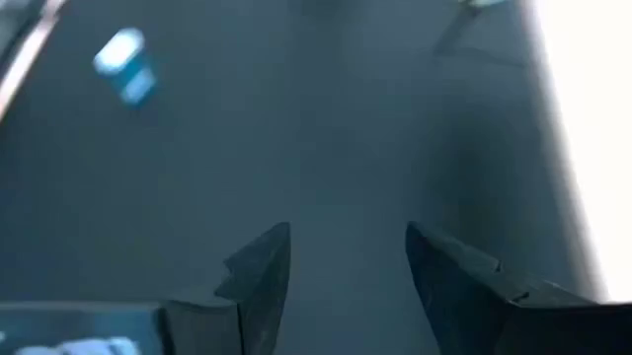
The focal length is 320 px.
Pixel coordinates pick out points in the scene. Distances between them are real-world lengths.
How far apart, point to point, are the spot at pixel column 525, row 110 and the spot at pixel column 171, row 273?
0.477 m

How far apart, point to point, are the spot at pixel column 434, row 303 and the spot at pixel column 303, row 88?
0.342 m

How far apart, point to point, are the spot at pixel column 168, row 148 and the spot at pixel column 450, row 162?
0.321 m

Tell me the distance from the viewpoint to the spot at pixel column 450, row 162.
0.382 m

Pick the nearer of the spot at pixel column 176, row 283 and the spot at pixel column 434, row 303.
the spot at pixel column 434, row 303

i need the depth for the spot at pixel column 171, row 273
0.291 m

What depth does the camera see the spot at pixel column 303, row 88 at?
0.392 m

